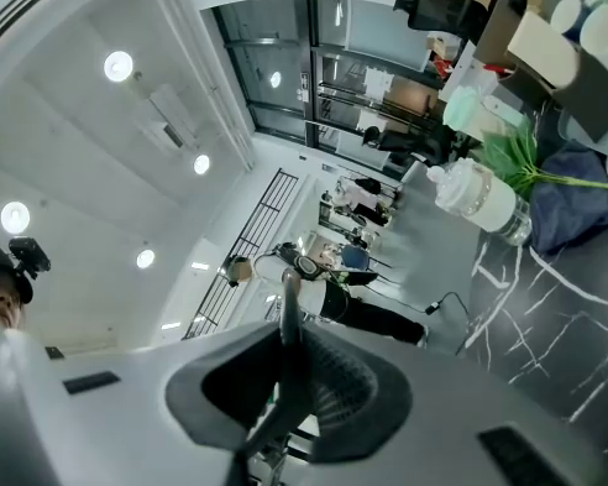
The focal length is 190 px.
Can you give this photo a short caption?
Tilted gripper view of a busy workshop
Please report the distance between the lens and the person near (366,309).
1.41 m
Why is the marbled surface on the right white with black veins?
It's dark with white veins.
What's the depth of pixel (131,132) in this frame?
2.44 m
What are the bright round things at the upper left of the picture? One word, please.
Lights
